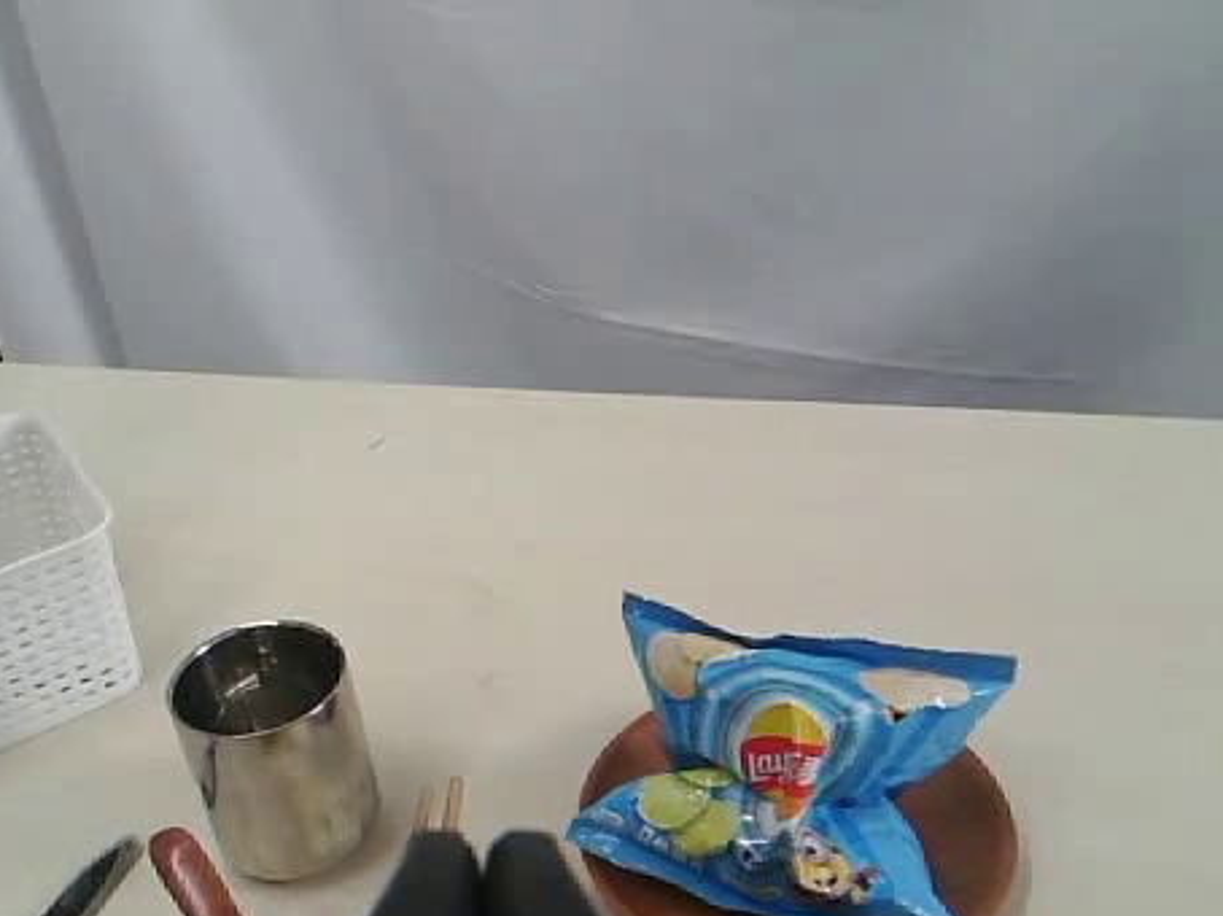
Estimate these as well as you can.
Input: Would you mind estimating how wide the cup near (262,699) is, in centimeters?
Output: 6.3
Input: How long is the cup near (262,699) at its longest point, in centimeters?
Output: 9.8
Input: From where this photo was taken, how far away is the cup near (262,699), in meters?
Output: 0.523
